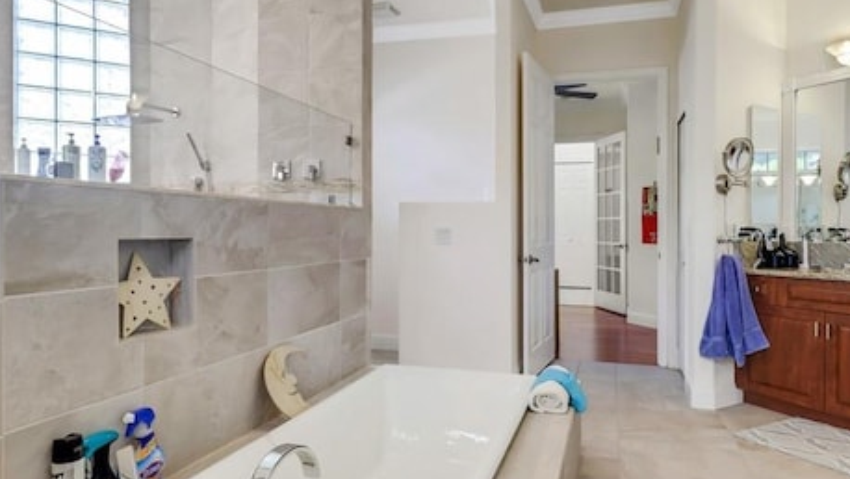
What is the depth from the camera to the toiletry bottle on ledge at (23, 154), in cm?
153.9
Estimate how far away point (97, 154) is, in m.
1.884
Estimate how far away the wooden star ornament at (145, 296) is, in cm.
152.4
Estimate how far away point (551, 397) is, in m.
2.264
